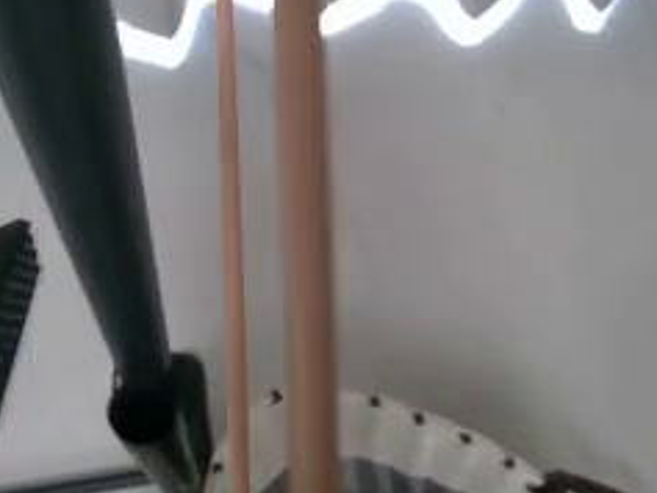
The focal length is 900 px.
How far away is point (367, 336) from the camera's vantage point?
111.7 cm

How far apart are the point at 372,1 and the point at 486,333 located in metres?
0.485

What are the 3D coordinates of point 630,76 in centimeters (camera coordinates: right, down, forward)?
(42.8, -24.4, 129.7)

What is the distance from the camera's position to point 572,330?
3.792ft

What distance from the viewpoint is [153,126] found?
1.167m

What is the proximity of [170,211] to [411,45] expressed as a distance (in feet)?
1.363

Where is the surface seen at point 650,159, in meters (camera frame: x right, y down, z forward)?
(0.442, -0.121, 1.258)

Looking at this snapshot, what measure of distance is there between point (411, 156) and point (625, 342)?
0.367m

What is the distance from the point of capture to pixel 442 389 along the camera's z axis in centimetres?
110.8

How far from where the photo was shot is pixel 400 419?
2.078 ft

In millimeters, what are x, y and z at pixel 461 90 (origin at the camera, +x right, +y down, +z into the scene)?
(180, -217, 1251)

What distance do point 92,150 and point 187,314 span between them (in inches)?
37.63

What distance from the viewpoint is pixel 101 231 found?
0.182 metres

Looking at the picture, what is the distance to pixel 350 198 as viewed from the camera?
117.1cm

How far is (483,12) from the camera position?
129.1 centimetres

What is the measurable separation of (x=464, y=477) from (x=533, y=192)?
59.3 centimetres

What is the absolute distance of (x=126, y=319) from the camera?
9.78 inches
